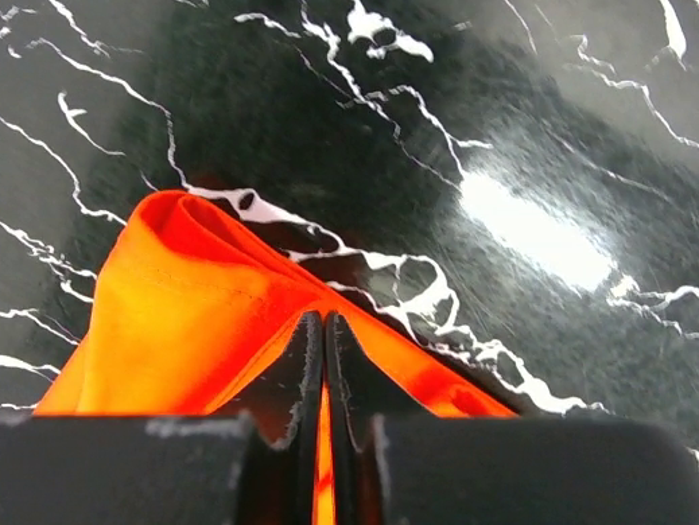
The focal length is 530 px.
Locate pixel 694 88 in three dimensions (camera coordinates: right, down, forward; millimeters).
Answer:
(97, -49, 150)

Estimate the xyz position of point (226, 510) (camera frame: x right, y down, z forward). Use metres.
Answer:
(-0.008, 0.015, 0.032)

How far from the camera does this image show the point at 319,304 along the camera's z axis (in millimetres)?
176

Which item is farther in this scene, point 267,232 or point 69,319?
point 69,319

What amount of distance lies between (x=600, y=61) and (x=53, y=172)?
0.179 meters

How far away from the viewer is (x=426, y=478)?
0.106 ft

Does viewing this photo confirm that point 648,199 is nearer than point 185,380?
Yes

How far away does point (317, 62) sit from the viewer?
6.22 inches

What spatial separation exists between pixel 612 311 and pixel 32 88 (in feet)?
0.672

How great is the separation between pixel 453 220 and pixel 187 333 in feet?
0.315

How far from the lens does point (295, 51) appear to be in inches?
6.20

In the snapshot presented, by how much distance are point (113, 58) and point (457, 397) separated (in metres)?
0.160

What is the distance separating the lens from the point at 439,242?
17.3cm

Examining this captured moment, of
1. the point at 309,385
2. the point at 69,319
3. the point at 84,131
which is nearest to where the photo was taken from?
the point at 309,385

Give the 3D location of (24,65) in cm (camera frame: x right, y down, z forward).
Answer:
(-10.7, -6.5, 16.8)

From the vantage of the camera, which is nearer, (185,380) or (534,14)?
(534,14)

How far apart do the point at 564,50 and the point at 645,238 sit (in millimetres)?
63

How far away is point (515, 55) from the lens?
15.2cm

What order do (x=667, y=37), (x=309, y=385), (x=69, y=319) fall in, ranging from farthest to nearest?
(x=69, y=319) > (x=667, y=37) > (x=309, y=385)

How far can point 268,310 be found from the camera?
174mm

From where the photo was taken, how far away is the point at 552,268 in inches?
6.75

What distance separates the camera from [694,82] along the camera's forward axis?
149mm

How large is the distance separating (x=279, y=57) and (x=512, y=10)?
68mm
